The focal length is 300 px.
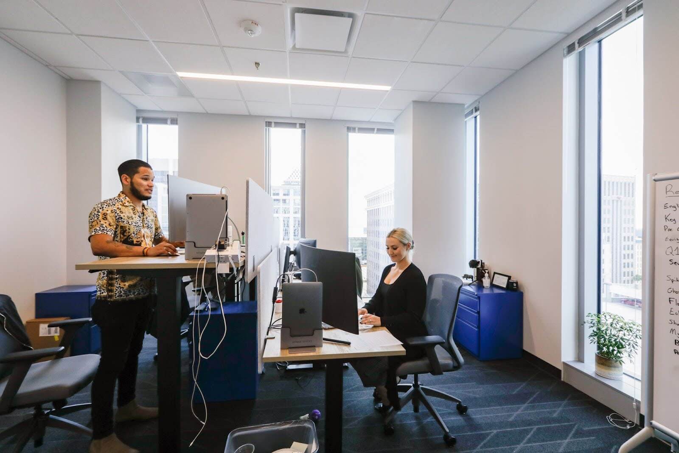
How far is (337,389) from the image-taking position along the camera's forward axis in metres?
1.41

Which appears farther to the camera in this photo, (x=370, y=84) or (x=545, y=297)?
(x=370, y=84)

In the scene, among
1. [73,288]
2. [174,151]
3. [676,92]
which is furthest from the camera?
[174,151]

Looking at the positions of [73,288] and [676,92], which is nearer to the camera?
[676,92]

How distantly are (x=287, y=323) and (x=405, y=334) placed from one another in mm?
852

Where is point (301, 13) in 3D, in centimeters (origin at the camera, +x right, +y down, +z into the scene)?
(-29, -158, 221)

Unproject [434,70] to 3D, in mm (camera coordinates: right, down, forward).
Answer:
(962, -1571, 2996)

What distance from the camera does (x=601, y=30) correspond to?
2209mm

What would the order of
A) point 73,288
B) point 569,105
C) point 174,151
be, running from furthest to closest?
point 174,151 → point 73,288 → point 569,105

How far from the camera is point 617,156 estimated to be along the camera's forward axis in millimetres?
2318

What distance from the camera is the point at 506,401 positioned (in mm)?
2250

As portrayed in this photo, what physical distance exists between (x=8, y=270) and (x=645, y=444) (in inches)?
190

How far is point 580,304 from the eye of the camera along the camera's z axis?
2.54m

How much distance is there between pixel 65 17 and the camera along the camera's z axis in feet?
7.30

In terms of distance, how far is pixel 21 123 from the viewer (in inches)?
104

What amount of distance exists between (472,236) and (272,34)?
3289mm

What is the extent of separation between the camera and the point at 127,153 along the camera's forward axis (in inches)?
151

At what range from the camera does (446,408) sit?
217cm

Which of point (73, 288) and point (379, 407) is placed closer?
point (379, 407)

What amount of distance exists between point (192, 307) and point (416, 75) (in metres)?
3.25

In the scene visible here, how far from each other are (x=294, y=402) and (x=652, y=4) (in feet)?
11.7

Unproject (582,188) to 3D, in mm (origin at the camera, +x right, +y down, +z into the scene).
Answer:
(2054, -317, 2508)

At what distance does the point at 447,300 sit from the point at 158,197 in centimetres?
401
